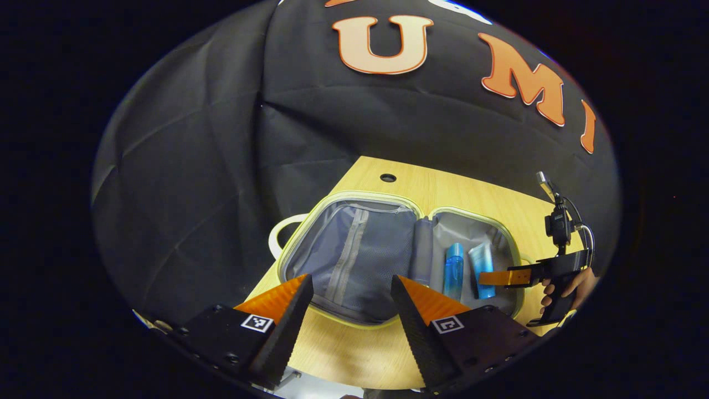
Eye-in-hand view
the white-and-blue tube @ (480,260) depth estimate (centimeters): 26.2
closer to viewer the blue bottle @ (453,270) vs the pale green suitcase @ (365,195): blue bottle
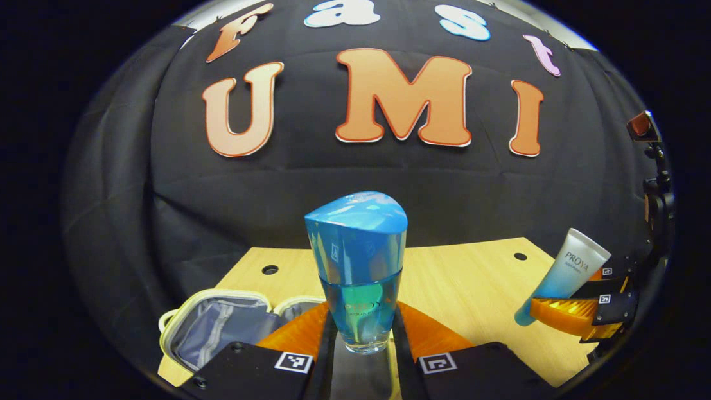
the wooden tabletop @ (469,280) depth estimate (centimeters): 46.3
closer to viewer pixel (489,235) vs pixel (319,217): pixel (319,217)
